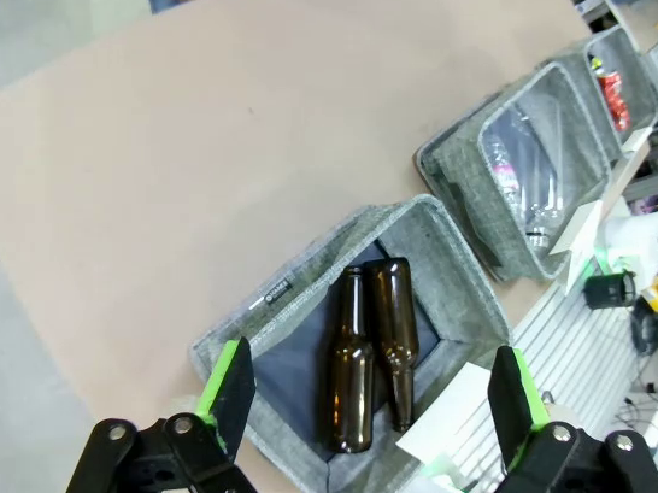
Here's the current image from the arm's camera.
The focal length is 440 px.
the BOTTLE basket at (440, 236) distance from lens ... 18.2 inches
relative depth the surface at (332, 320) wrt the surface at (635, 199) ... -59.1 inches
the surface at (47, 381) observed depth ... 41.1 inches
